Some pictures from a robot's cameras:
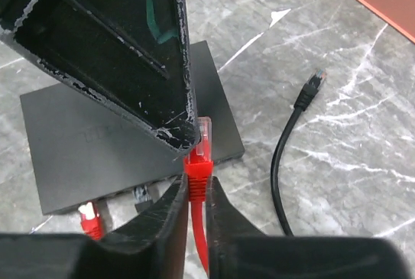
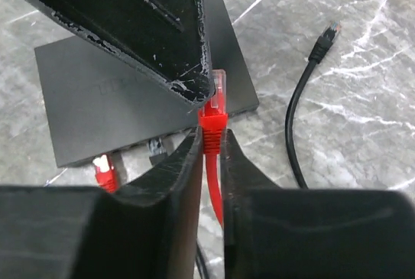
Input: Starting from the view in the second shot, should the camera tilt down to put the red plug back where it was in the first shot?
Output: No
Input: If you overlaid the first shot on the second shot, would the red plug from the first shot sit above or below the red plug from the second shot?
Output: Below
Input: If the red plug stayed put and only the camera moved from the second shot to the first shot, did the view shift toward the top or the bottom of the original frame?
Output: The top
